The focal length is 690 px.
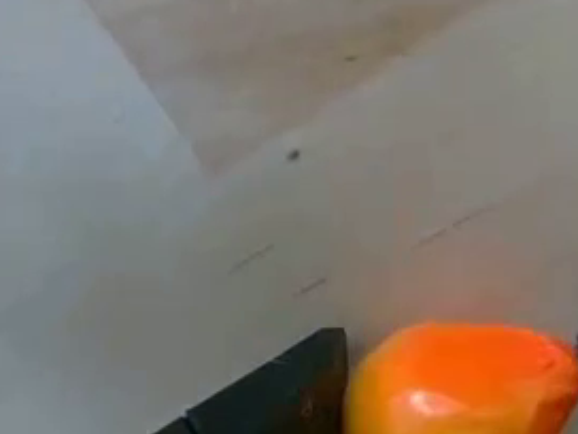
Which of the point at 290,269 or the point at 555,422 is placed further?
the point at 290,269

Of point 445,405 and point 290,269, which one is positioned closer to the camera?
point 445,405

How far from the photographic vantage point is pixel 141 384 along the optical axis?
0.374 feet

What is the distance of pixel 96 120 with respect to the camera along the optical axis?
104mm

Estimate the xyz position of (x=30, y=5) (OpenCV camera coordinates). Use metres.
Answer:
(-0.033, -0.028, 0.101)

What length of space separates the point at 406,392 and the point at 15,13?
7.2 centimetres

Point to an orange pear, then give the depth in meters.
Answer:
(457, 432), 0.084 meters

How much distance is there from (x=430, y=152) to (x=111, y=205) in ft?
0.153

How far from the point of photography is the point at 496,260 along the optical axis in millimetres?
101

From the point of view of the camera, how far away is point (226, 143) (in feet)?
0.336

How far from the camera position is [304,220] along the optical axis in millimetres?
104

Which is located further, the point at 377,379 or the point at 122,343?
the point at 122,343

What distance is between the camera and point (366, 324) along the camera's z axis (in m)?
0.107

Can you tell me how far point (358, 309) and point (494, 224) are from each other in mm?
25

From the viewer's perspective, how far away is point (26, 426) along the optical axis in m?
0.119

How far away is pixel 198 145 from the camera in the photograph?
0.103m

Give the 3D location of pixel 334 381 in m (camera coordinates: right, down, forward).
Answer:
(0.006, 0.023, 0.095)
